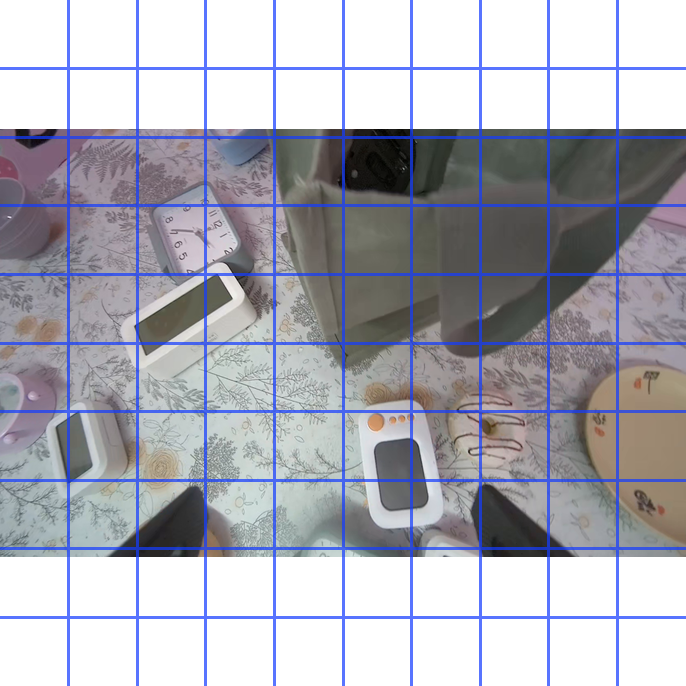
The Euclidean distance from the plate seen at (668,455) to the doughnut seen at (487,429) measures 17.8 cm.
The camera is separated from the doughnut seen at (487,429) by 27.0 cm.
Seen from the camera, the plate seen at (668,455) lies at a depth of 27.2 cm.
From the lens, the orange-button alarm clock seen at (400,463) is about 25.4 cm away.
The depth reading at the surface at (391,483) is 25.0 cm.
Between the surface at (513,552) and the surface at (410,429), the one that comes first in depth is the surface at (513,552).
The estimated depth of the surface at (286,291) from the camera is 37.5 cm.
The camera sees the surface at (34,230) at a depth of 40.1 cm.
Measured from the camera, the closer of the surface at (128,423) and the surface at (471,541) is the surface at (471,541).
